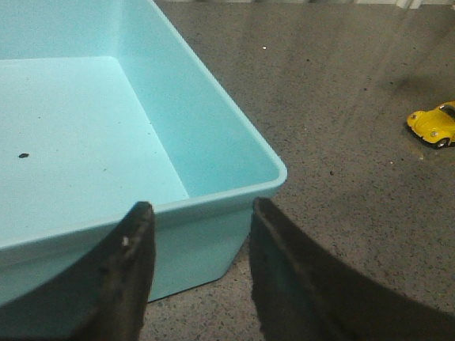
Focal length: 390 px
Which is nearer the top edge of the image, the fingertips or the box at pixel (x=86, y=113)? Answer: The box at pixel (x=86, y=113)
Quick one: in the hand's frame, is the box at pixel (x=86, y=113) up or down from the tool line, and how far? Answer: Down 0.038 meters
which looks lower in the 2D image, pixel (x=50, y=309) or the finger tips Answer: Pixel (x=50, y=309)
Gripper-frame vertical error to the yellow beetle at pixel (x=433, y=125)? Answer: Down 0.078 meters
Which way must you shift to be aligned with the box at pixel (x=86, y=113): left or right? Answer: Left
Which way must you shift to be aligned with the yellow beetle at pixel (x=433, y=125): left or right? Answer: Right
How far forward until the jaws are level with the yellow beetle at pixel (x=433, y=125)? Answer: 0.332 meters
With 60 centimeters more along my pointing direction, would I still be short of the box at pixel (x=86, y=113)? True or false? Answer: False
